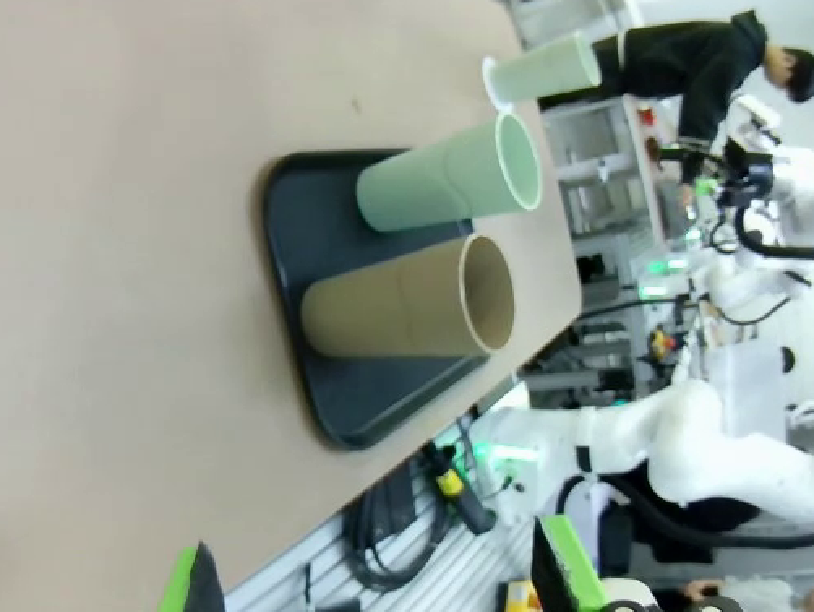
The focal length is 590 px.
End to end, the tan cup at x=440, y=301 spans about 17 cm.
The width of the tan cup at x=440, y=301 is 7 cm.
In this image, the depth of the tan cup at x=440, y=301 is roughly 38 cm.
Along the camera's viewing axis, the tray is 51 cm out.
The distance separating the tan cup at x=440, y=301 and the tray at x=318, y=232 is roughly 17 cm.
